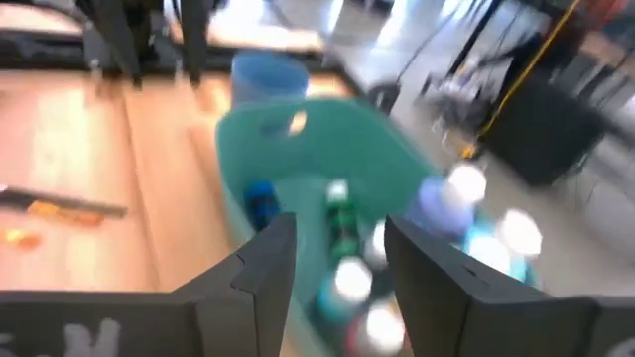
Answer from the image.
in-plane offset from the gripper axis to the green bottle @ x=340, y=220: right 0.017 m and down 0.108 m
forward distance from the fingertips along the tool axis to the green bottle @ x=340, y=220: 0.217 m
